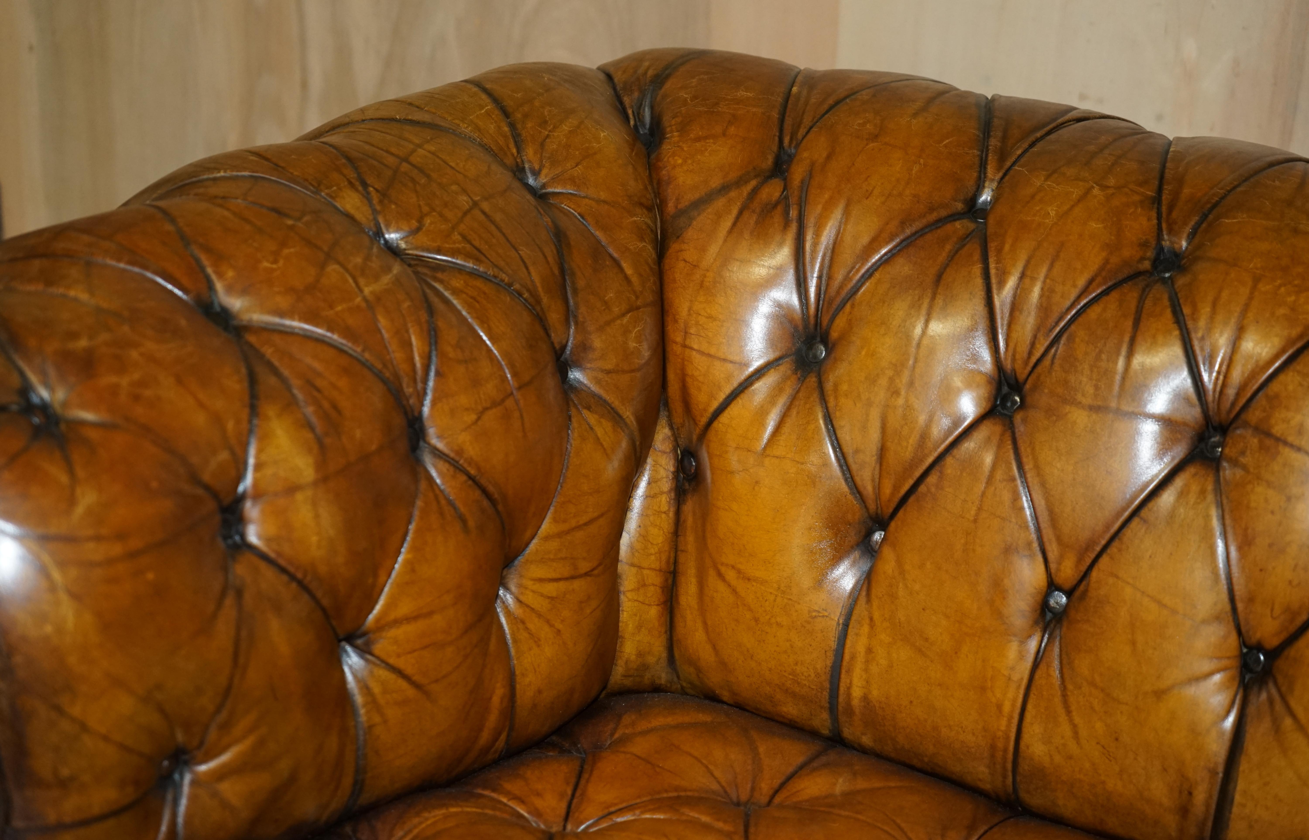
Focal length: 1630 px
Find the depth of the leather seat cushion at (696, 788). (in centimetres) Round it. Return JSON. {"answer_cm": 99}
